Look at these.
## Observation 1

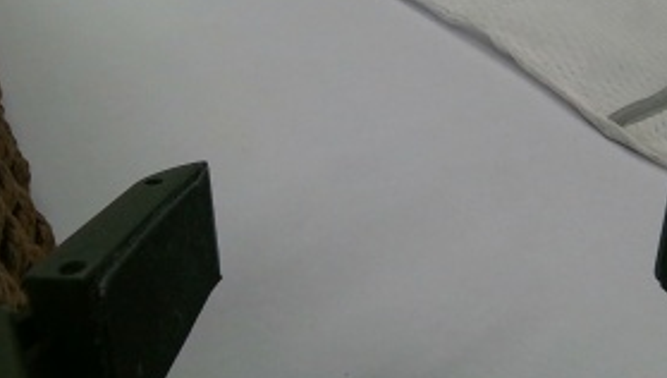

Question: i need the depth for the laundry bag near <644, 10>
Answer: In camera coordinates, the laundry bag near <644, 10> has a depth of 308mm.

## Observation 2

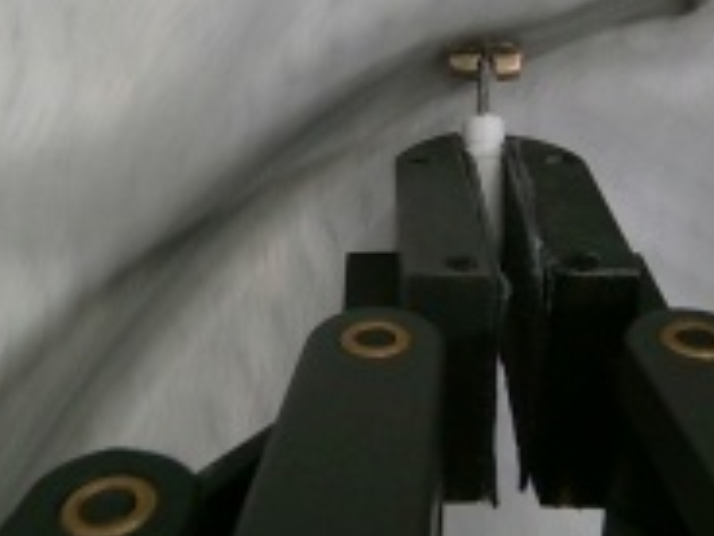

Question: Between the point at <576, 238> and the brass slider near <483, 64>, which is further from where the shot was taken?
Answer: Depth comparison of the brass slider near <483, 64> and the point at <576, 238>: the farther is the brass slider near <483, 64>.

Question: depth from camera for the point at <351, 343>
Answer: The depth at the point at <351, 343> is 73mm.

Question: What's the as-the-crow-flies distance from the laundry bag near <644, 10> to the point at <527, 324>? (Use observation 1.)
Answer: Measured point to point, the laundry bag near <644, 10> and the point at <527, 324> are 257mm apart.

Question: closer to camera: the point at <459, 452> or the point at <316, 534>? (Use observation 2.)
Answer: Of the point at <459, 452> and the point at <316, 534>, nearest the camera position is the point at <316, 534>.

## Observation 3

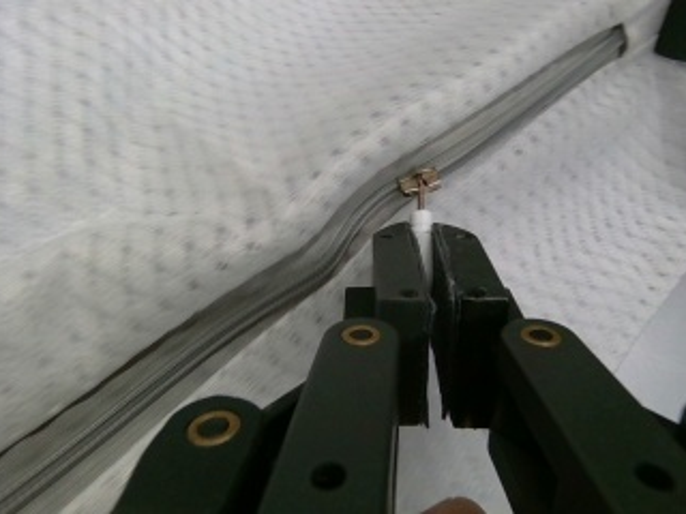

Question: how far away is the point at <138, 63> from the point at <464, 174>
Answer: The straight-line distance between the point at <464, 174> and the point at <138, 63> is 97mm.

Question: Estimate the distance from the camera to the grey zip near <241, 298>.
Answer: From the lens, the grey zip near <241, 298> is about 112mm away.

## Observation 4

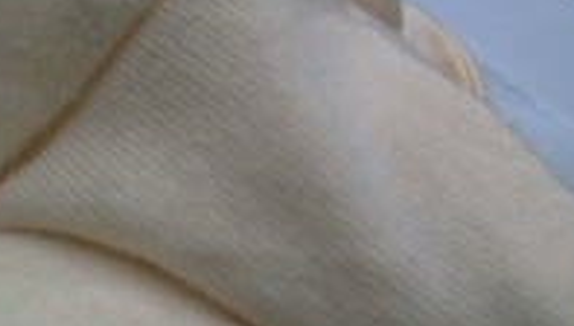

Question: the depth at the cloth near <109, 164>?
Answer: The distance between the camera and the cloth near <109, 164> comes out to 55mm.

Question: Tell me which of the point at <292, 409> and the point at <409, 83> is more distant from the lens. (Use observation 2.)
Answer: Of the point at <292, 409> and the point at <409, 83>, the one sitting further away is the point at <409, 83>.

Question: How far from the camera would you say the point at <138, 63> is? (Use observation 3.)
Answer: Relative to the camera, the point at <138, 63> sits at a depth of 130mm.

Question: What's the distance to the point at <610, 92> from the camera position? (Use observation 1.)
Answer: Along the camera's viewing axis, the point at <610, 92> is 242mm out.

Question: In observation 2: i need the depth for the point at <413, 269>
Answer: The distance from the camera to the point at <413, 269> is 80mm.

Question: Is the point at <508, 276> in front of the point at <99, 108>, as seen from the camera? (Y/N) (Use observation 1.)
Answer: Y

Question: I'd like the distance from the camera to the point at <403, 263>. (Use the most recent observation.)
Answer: The point at <403, 263> lies at roughly 53mm from the camera.

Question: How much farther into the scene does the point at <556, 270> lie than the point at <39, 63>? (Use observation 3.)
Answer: The additional distance from the camera to the point at <556, 270>, beyond the point at <39, 63>, is 23mm.

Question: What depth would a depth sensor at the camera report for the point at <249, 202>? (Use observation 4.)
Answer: From the lens, the point at <249, 202> is about 54mm away.

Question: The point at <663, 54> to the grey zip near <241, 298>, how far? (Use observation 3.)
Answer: Measured point to point, the point at <663, 54> and the grey zip near <241, 298> are 169mm apart.

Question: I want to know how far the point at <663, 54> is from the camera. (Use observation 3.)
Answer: Relative to the camera, the point at <663, 54> sits at a depth of 159mm.

